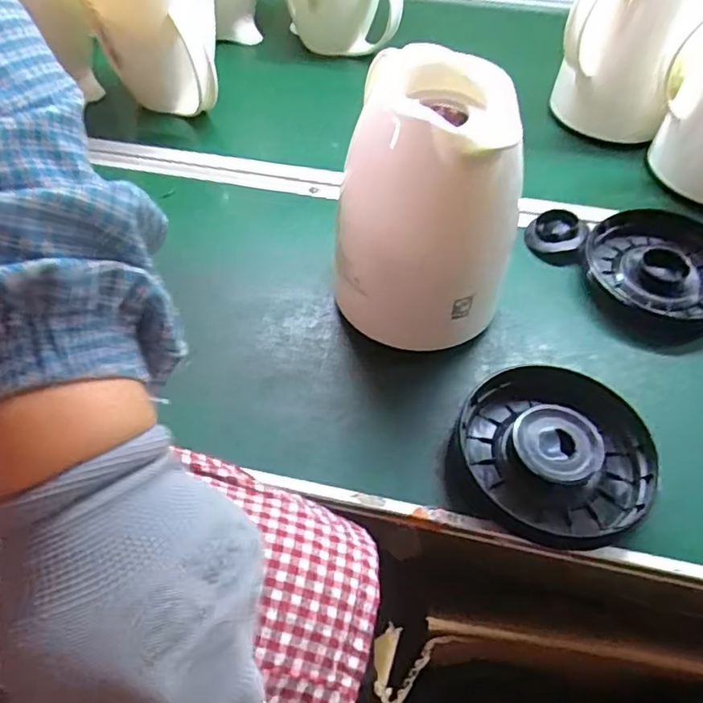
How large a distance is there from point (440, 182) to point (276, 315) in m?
0.207

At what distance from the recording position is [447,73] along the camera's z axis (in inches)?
15.95

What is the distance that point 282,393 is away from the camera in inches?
18.91

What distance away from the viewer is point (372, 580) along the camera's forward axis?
0.345m

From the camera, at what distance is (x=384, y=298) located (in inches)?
18.17

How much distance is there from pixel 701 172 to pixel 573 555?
436mm

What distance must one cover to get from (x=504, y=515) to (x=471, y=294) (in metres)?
0.163

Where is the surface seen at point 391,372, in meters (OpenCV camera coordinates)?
(0.034, 0.018, 0.495)

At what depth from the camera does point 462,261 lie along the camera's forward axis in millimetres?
416

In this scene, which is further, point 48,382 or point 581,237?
point 581,237

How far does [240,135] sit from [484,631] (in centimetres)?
68.0

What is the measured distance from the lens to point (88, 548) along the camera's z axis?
18.3 cm

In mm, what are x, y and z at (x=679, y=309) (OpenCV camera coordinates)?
(294, -38, 517)

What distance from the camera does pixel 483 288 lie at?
441 mm

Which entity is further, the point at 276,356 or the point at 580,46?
the point at 580,46

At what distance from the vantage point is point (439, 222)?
0.405 metres

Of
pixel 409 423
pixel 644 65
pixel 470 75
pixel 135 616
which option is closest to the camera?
pixel 135 616

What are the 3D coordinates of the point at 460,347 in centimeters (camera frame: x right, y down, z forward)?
(9.5, -0.3, 50.3)

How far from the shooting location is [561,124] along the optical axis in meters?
0.684

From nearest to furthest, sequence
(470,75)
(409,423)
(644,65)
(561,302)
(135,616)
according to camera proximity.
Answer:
(135,616), (470,75), (409,423), (561,302), (644,65)

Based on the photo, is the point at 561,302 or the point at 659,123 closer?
the point at 561,302

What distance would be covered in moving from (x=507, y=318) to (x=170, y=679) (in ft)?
1.378

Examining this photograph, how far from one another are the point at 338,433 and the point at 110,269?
279 mm
